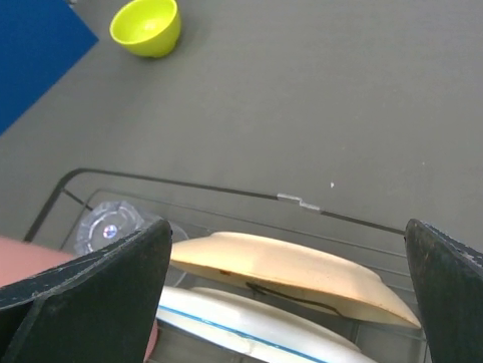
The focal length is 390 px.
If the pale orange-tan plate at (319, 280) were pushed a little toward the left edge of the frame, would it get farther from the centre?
No
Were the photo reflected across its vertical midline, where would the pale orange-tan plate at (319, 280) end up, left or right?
Left
